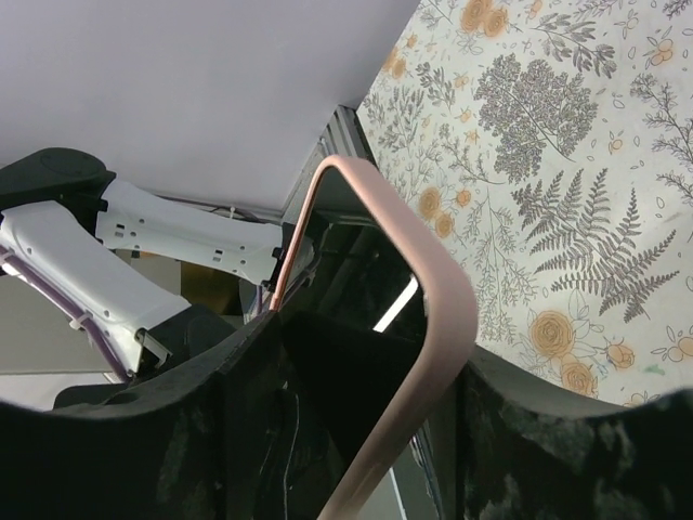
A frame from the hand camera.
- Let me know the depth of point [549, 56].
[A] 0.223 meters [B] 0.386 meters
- [B] 0.386 meters
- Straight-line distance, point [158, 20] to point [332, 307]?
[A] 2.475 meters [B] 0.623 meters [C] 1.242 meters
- [B] 0.623 meters
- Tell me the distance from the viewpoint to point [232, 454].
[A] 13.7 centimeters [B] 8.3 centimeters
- [B] 8.3 centimeters
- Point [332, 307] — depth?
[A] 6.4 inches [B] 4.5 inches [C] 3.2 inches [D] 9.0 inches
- [B] 4.5 inches
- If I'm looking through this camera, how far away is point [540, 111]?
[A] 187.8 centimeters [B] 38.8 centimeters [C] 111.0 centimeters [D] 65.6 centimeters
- [B] 38.8 centimeters
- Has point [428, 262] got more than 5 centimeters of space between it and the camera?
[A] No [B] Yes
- [B] Yes
